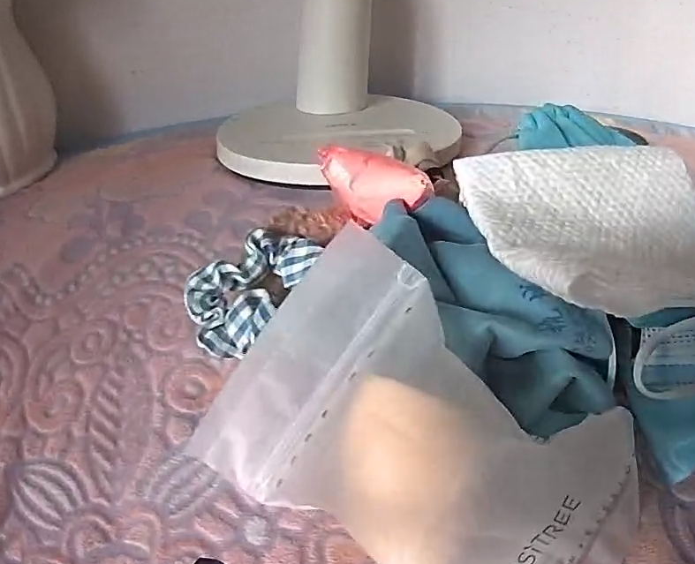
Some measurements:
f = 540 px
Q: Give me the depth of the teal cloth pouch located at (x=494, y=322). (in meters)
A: 0.154 m
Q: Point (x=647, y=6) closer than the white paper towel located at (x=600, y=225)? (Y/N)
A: N
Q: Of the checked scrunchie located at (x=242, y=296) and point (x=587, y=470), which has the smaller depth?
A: point (x=587, y=470)
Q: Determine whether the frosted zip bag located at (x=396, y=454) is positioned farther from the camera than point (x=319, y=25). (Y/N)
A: N
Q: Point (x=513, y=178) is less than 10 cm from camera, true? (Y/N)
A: N
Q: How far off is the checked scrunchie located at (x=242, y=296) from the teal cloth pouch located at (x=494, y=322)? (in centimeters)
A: 8.8 cm
